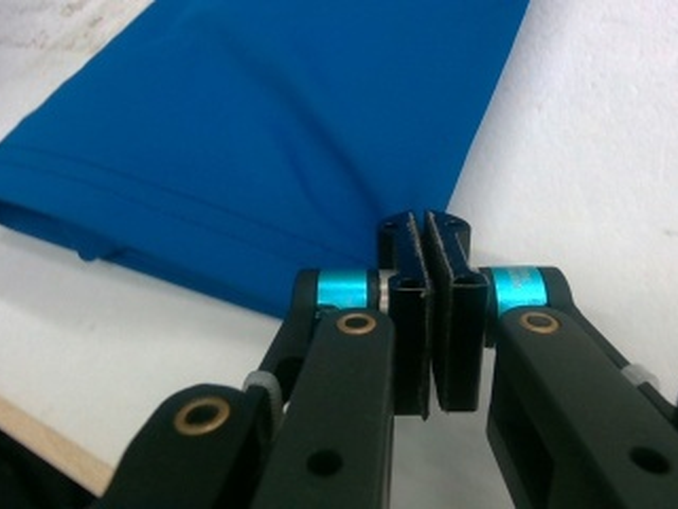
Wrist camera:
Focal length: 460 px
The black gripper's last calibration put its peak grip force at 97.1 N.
Prompt: what is distance of the spot at pixel (x=342, y=306) to the camera
Report lengths in inches.
Response: Roughly 3.4 inches from the viewpoint.

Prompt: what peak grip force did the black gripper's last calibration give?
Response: Its peak grip force was 97.1 N.

Prompt: Compute the depth of the spot at pixel (x=191, y=54) in camera coordinates. Report lengths in inches.
Response: I'd estimate 7.5 inches.

Prompt: How far back from the spot at pixel (x=348, y=189) is the blue cloth at (x=265, y=138) along the optical axis (inches)?
Response: My estimate is 1.2 inches.

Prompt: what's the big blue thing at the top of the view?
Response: It's a piece of blue fabric with a stitched hem.

Prompt: How far would I have to move to get from the spot at pixel (x=79, y=474) to the spot at pixel (x=617, y=194) in a straight line (inches)?
Response: 6.3 inches or so.

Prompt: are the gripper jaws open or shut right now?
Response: The jaws are shut, or very nearly so.

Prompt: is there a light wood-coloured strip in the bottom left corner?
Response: Yes, there is.

